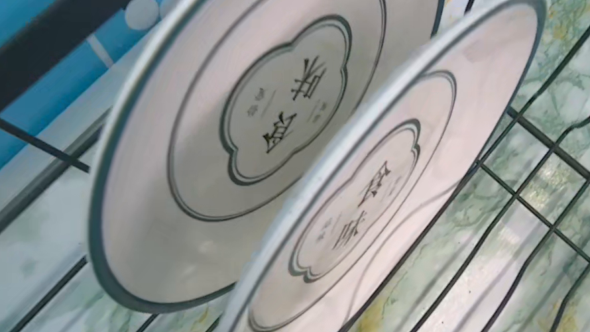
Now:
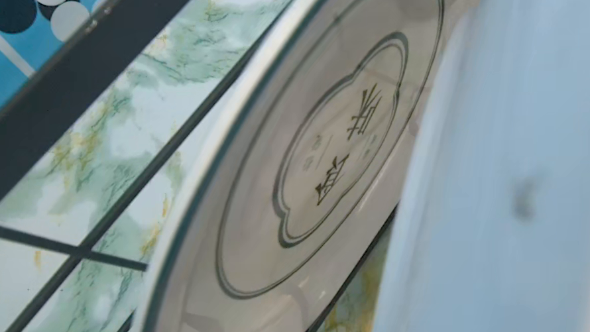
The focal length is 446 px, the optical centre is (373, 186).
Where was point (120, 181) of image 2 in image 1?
hidden
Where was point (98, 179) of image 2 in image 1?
hidden
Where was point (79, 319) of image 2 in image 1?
hidden
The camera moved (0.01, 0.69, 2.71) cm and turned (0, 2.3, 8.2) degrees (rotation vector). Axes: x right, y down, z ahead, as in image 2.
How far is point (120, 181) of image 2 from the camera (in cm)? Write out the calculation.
Match in image 1: hidden, so can't triangulate
Estimated depth ≈ 24.5 cm
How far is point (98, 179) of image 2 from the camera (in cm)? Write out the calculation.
Match in image 1: hidden, so can't triangulate
Estimated depth ≈ 24.5 cm
